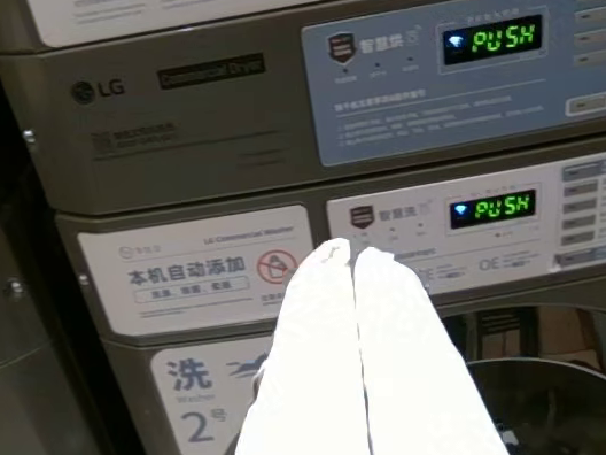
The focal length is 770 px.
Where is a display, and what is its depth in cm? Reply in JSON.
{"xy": [498, 39], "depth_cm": 53.6}
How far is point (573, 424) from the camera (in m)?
0.78
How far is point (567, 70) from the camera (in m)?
0.55
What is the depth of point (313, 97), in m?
0.55
